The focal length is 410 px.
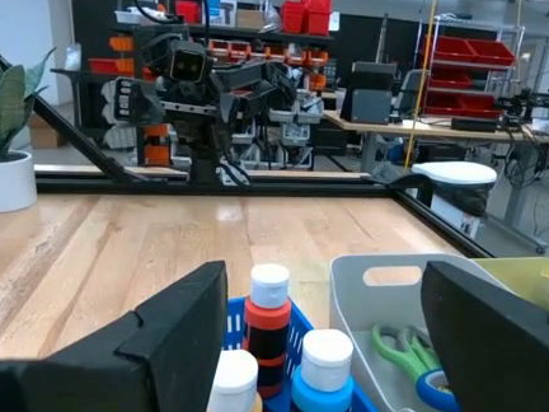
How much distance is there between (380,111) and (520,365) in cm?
242.6

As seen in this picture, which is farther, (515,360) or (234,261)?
(234,261)

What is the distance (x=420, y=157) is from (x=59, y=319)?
11.652 ft

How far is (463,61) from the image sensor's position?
4.20m

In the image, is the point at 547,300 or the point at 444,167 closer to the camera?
the point at 547,300

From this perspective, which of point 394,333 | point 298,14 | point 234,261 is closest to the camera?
point 394,333

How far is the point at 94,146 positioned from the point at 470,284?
0.71 metres

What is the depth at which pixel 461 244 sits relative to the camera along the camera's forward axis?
0.58 meters

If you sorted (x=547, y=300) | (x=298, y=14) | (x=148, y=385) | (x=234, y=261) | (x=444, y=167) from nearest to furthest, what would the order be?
(x=148, y=385) → (x=547, y=300) → (x=234, y=261) → (x=444, y=167) → (x=298, y=14)

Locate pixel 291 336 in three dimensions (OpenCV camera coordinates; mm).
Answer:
(13, 101, 319)

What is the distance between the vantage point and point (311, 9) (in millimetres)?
2519

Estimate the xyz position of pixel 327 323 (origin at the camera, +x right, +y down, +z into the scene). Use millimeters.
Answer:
(52, 116, 405)

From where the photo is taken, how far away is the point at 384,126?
2.34 m

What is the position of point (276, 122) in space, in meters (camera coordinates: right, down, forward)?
(0.012, -0.486, 2.409)

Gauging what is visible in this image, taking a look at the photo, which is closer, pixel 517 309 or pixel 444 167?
pixel 517 309

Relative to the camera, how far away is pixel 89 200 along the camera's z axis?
2.251 ft

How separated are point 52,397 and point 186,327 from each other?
3.5 cm

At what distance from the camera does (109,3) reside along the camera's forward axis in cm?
390.4

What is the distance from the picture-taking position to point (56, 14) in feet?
13.21

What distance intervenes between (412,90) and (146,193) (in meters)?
3.00

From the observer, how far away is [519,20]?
15.172 feet

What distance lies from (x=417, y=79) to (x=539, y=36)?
8.916ft

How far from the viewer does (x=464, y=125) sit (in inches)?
96.33
